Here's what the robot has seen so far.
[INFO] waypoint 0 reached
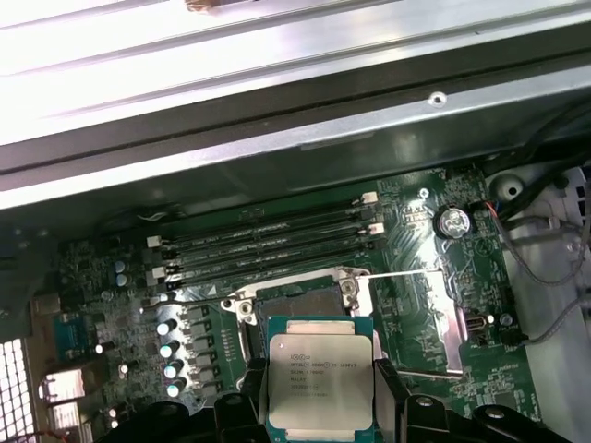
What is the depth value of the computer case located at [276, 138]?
10.3 cm
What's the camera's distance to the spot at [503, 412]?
10.0 cm
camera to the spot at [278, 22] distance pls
28.2 cm
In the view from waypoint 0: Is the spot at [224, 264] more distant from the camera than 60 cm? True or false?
false
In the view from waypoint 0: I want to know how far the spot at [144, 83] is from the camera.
28.1 cm
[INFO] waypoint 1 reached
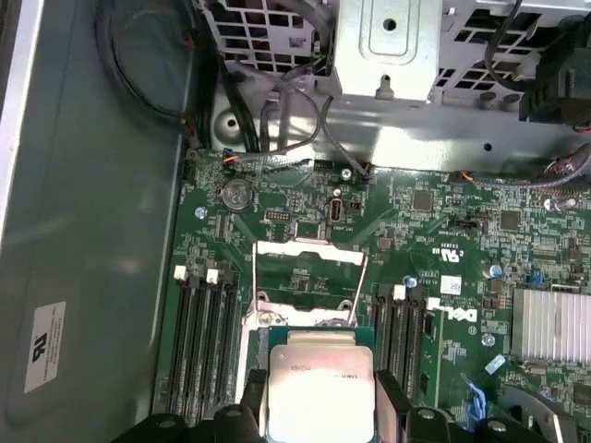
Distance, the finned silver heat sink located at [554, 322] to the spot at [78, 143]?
27.4 cm
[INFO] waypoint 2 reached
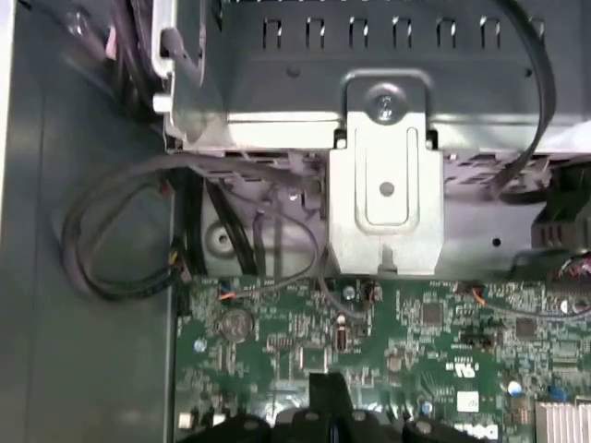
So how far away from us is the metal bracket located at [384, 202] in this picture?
15.2 cm
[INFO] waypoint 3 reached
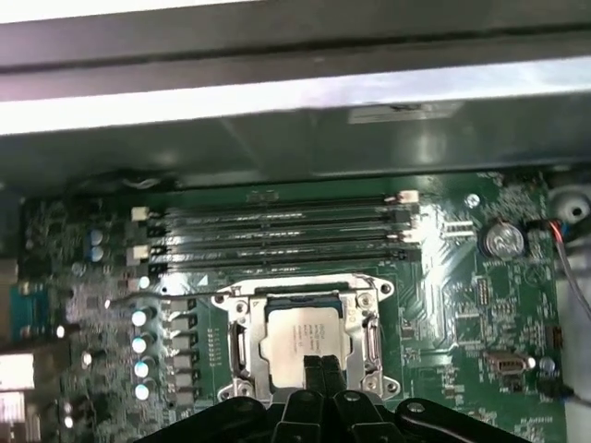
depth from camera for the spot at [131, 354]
20.9 cm
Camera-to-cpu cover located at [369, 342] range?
20.0 cm
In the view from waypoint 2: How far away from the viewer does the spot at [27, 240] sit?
11.3 cm
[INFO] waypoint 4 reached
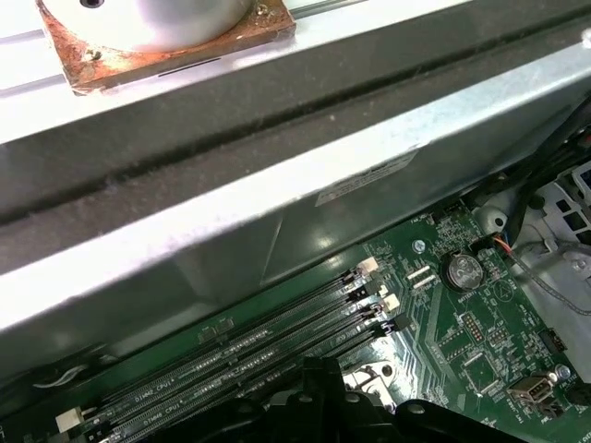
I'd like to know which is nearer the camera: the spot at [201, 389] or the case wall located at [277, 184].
the case wall located at [277, 184]
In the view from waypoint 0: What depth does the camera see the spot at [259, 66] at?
28.0 cm
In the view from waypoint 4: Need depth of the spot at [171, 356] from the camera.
16.9 cm
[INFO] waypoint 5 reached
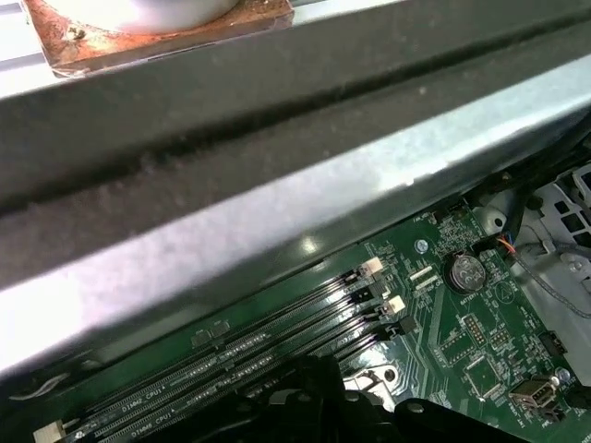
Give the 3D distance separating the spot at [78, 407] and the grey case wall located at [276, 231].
16.0 cm
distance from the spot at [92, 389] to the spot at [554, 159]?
28.7 cm
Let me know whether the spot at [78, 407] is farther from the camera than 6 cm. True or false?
true
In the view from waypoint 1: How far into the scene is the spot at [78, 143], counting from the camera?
14.0 cm
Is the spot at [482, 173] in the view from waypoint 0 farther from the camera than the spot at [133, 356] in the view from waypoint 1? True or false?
true
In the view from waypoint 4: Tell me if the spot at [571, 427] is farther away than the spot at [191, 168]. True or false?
true
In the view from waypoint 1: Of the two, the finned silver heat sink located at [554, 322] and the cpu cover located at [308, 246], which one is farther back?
the finned silver heat sink
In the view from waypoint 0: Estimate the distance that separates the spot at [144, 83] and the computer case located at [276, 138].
22.7 cm
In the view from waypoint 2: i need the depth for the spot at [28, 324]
11.3 cm
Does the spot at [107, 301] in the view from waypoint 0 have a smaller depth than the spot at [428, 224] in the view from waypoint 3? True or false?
false
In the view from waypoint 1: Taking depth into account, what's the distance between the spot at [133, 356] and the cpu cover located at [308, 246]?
12.0 cm
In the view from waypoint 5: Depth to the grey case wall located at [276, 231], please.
2.9 cm
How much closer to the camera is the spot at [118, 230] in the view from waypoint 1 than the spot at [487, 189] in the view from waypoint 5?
3.9 cm
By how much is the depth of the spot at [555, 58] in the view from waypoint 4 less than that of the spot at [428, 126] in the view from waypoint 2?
9.9 cm
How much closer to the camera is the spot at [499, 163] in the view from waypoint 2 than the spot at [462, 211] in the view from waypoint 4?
4.5 cm
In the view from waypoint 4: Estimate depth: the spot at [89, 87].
22.5 cm
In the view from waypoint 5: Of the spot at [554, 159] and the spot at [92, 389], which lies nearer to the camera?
the spot at [92, 389]
